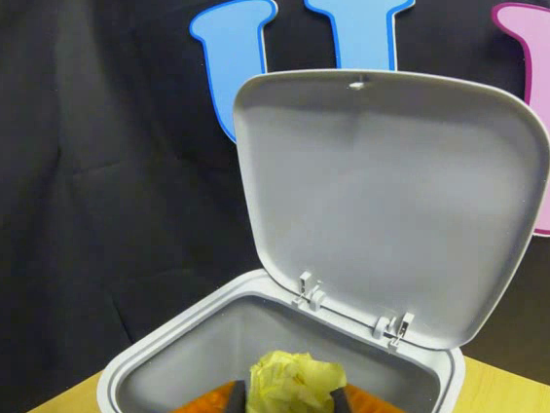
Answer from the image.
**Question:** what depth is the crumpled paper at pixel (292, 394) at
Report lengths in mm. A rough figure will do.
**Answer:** 110

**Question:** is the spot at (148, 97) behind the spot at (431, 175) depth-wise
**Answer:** Yes.

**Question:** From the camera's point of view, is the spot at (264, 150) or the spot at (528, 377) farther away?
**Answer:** spot at (528, 377)

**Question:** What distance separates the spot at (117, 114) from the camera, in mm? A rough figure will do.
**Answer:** 487

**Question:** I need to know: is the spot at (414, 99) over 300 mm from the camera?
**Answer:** No.

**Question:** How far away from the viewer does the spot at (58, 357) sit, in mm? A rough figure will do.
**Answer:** 473

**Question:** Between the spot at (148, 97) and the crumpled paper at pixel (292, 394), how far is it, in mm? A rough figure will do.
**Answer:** 530

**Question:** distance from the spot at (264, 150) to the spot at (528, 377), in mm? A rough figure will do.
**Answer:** 553

